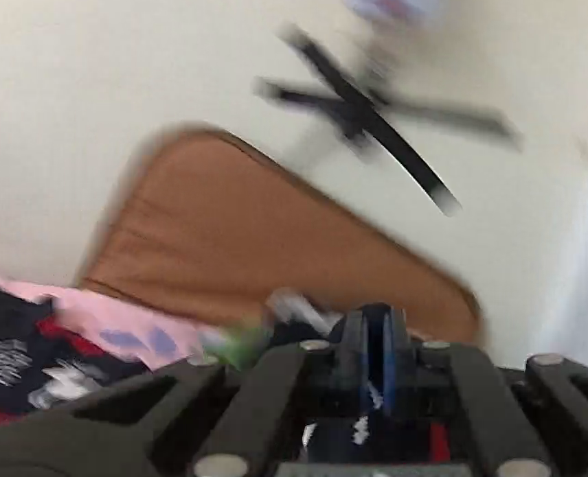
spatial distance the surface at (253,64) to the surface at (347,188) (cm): 15
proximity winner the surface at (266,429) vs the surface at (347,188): surface at (266,429)
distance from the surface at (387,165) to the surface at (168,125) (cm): 21
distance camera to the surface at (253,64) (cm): 46
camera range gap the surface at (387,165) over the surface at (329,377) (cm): 38
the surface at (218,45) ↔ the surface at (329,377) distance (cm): 42
